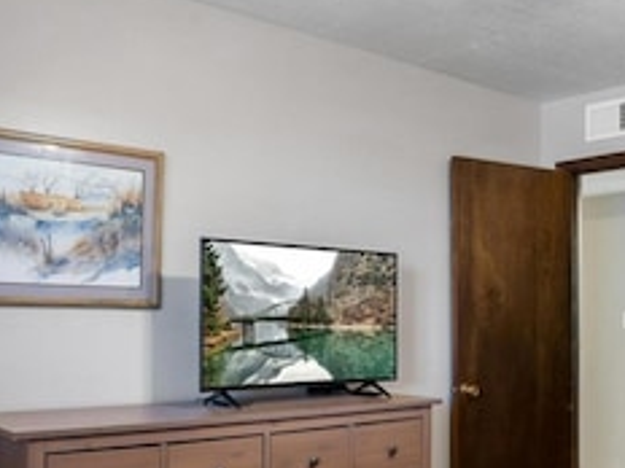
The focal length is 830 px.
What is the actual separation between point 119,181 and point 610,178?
142 inches

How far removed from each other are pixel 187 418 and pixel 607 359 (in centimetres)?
383

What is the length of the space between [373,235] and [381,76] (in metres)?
0.73

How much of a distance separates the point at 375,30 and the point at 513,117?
3.95 ft

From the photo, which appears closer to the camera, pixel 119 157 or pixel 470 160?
pixel 119 157

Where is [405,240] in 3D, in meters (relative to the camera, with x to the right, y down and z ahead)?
(0.44, 0.04, 3.86)

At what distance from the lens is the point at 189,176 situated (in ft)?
10.5

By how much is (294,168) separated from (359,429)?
116 centimetres

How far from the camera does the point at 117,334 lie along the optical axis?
299 cm

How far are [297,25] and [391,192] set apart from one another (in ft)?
2.79

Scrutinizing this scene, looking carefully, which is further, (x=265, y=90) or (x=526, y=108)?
(x=526, y=108)

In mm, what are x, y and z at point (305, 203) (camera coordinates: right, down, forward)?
(-18, -121, 3535)

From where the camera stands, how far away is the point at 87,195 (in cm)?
296

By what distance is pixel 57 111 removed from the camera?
2.94 m

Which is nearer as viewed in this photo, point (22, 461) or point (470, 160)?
point (22, 461)

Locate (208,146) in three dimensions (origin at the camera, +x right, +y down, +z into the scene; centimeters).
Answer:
(-39, -32, 327)

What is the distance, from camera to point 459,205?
3.97m

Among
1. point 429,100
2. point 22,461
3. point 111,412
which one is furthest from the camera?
point 429,100

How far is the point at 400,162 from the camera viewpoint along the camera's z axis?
3.88m

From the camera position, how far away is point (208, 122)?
3283mm

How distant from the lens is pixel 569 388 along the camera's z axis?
4.25 meters

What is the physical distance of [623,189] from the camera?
17.9 feet

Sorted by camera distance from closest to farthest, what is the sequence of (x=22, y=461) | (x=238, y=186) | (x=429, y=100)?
(x=22, y=461), (x=238, y=186), (x=429, y=100)
